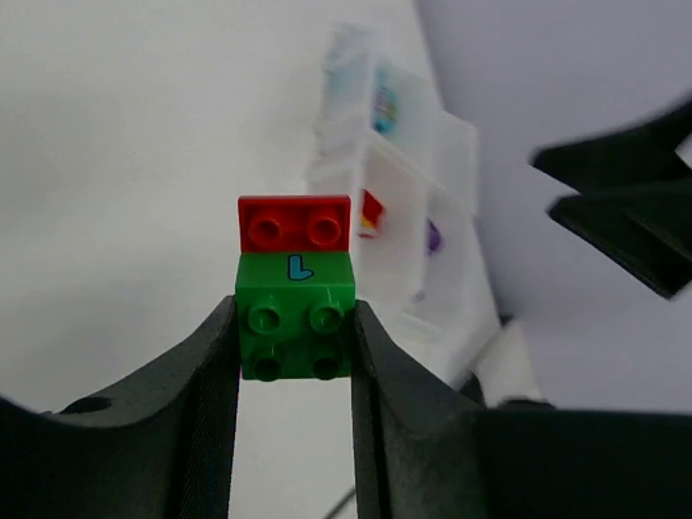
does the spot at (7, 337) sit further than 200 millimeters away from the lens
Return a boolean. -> true
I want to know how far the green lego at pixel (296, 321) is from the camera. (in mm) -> 122
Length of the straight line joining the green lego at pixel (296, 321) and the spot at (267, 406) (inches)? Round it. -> 2
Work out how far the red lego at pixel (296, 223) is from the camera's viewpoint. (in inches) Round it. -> 6
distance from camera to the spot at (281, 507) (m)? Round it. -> 0.06
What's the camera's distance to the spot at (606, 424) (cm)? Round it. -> 4
